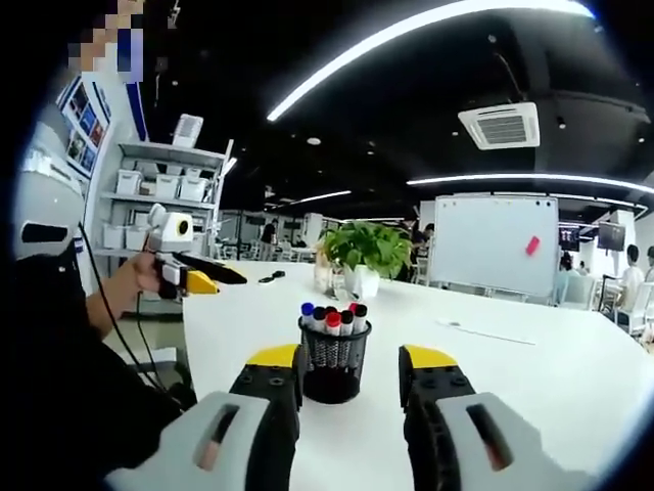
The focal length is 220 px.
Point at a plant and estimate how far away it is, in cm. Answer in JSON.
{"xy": [378, 246], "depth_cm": 74.4}
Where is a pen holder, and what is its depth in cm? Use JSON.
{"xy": [334, 357], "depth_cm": 21.4}
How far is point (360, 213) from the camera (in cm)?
551.2
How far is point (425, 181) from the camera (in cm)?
418.8
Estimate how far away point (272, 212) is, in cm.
582.3
